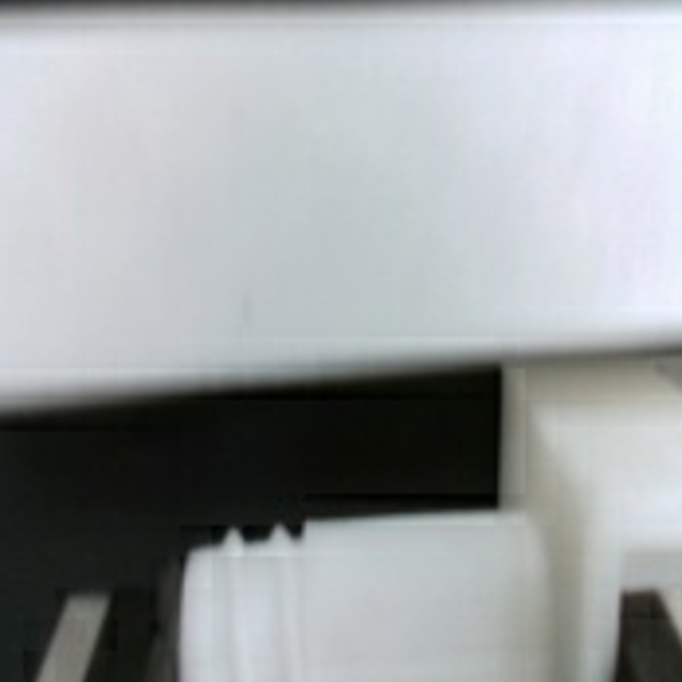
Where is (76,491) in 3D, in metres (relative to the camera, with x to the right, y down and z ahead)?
(-0.041, 0.013, 0.097)

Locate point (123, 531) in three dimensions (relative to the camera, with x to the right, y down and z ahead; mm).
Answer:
(-34, 17, 98)

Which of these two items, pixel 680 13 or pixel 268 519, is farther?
pixel 268 519

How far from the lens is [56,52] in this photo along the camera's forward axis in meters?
0.07

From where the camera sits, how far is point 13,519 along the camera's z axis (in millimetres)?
96

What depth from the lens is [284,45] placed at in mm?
71

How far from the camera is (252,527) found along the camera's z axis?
0.10 meters

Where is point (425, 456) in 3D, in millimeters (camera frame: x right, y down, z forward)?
(14, 11, 102)

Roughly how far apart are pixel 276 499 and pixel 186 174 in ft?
0.13

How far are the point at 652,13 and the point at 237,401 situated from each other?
0.07 metres

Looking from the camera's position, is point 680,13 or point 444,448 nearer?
point 680,13

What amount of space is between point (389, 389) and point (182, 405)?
33 mm

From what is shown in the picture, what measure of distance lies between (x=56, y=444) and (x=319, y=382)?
4.0cm

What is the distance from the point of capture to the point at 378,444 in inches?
3.97

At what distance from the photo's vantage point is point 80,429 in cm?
9.6

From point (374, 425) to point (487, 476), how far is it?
1.9 centimetres

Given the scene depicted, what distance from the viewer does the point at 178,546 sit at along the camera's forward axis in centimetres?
9.9

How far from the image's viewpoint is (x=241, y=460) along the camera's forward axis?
0.324ft

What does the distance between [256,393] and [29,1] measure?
46 millimetres

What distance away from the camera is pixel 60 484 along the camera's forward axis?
0.316 ft
